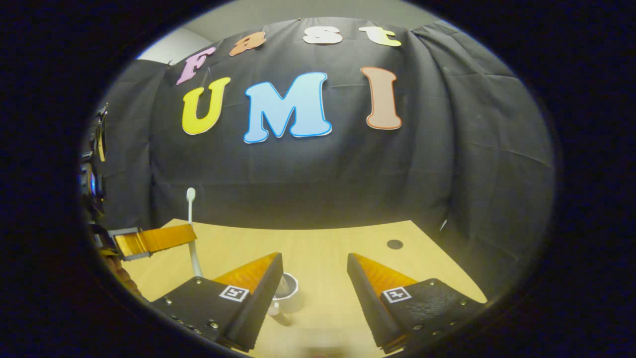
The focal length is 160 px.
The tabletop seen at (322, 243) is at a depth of 18.3 in.
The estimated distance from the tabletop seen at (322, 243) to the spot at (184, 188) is 29.4 in.
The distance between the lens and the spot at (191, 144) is 22.2 in.
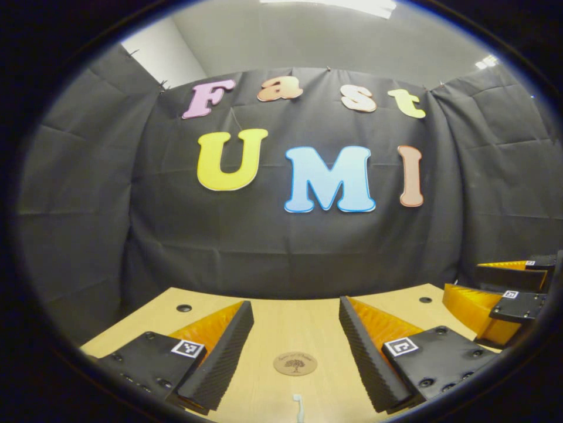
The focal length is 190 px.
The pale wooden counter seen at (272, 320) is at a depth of 19.8 in.
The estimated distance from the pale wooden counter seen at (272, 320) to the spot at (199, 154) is 34.6 in.
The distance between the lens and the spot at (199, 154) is 33.2 in.
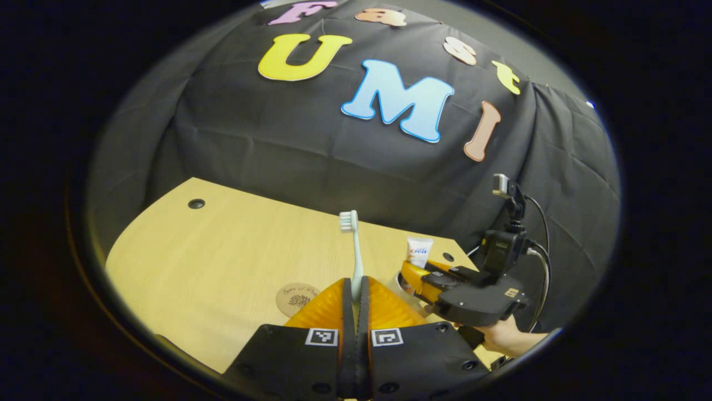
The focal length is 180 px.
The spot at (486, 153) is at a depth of 27.1 in.
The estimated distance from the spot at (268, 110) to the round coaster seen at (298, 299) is 28.2 in.
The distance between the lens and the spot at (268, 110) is 22.0 in.
